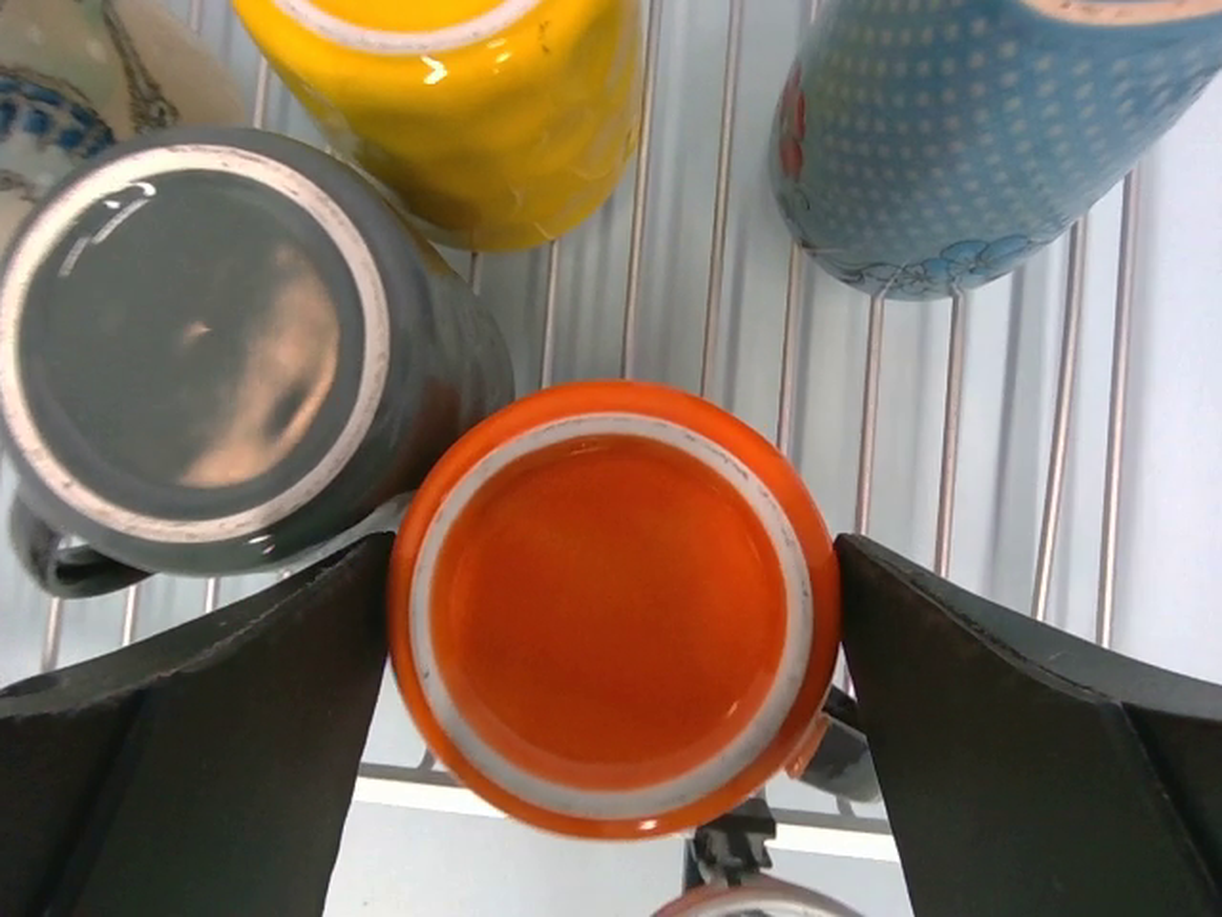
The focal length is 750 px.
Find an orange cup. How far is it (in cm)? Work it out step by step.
Location: (613, 593)
Edge pixels: (613, 383), (613, 837)
Apparent size = 837 − 383 = 454 px
Actual size ≈ 8.0 cm
Distance from the camera = focal length × actual size ÷ apparent size = 750 × 8.0 ÷ 454 = 13.2 cm
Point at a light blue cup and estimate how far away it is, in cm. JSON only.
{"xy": [948, 132], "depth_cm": 14.1}
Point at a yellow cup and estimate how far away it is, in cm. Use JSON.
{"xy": [493, 109], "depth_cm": 14.6}
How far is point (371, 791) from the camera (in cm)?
19.7
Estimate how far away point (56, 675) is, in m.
0.079
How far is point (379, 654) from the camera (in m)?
0.136
